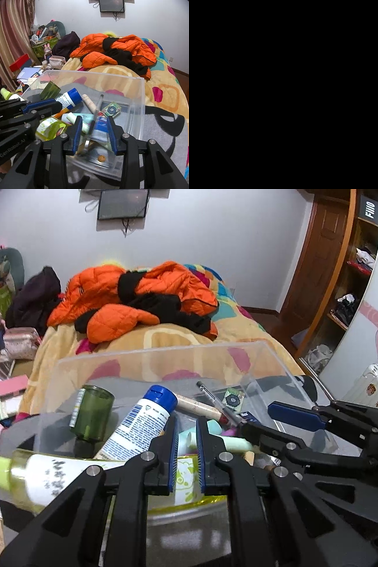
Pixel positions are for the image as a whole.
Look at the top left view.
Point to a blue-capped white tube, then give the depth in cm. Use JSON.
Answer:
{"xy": [70, 98], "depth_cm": 19.2}

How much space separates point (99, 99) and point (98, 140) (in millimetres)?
103

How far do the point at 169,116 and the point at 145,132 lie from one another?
7.7 cm

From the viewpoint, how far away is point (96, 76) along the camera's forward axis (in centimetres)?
18.3

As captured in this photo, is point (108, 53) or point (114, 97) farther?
point (108, 53)

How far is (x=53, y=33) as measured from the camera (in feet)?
4.33

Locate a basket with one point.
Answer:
[43,48]

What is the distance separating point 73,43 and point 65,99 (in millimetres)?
877

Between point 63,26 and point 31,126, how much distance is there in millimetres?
1926

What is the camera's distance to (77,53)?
0.66m

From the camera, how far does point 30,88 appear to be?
192 millimetres

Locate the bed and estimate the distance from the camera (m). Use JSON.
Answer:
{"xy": [160, 90], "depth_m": 0.409}

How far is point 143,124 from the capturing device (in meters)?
0.09

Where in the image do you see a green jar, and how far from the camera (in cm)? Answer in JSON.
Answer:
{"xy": [50, 90], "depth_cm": 21.7}

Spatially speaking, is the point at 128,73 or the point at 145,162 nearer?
the point at 145,162

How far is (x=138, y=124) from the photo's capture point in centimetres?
9.8

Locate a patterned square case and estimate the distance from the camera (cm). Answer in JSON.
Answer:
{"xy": [111, 111], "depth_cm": 18.0}

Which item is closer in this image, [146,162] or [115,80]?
[146,162]

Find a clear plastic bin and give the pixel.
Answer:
(140,101)

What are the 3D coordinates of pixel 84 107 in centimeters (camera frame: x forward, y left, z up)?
(21.2, 2.3, -3.1)

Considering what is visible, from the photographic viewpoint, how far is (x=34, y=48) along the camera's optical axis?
1.37m

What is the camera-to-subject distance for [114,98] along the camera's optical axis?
0.21m

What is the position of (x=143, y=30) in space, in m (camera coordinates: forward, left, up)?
(1.095, -0.847, 1.113)
